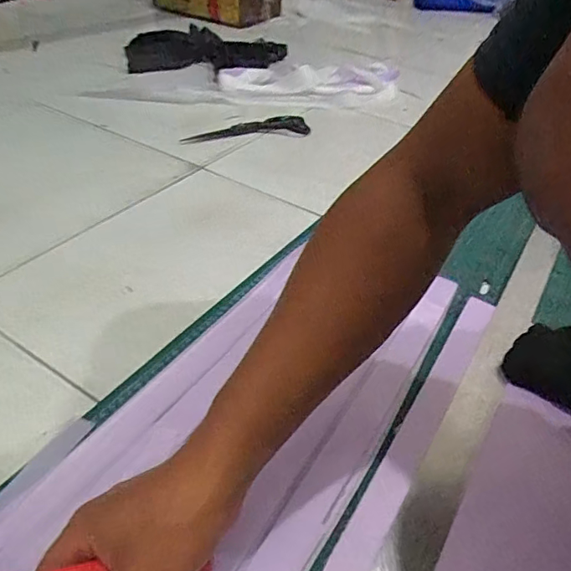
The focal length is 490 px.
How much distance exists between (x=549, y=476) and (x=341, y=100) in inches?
33.09

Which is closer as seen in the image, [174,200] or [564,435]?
[564,435]

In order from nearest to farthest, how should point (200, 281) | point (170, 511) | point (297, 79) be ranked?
point (170, 511), point (200, 281), point (297, 79)

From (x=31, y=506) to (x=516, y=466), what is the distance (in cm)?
37.8

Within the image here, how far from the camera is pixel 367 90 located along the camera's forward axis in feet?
3.555

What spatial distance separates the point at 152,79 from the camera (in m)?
1.078

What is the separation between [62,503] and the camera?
344 mm

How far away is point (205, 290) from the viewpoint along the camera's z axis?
563mm

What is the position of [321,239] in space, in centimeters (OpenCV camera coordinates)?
(2.4, -3.1, 33.6)

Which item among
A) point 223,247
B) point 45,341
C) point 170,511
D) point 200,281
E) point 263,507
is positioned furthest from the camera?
point 223,247

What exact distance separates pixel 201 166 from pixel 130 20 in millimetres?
972

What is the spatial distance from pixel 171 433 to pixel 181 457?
0.123 m

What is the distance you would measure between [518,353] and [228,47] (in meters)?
0.977

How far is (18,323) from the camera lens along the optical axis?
498 mm

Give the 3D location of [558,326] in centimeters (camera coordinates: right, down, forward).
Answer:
(28.8, 4.4, 51.9)

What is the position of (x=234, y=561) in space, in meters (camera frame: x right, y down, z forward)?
(-0.034, 0.187, 0.332)

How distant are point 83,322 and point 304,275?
283 millimetres

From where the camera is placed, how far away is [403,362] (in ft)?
1.594

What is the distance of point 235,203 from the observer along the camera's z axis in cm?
71.1

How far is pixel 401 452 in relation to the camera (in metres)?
0.408

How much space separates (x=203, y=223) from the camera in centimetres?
67.0

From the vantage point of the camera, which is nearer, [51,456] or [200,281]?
[51,456]

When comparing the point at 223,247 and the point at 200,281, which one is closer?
the point at 200,281
